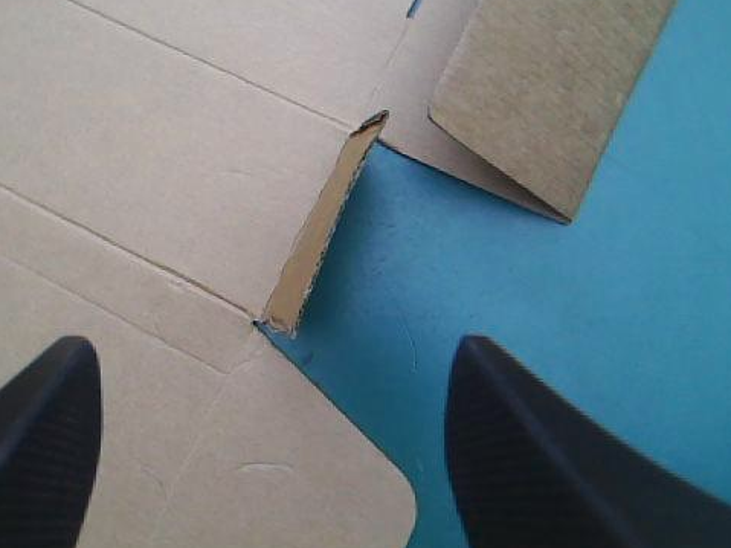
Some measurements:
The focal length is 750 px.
the board at (80, 90) offset from the fingertips along pointing direction - 26.6 centimeters
the board at (80, 90) left/right of gripper - left
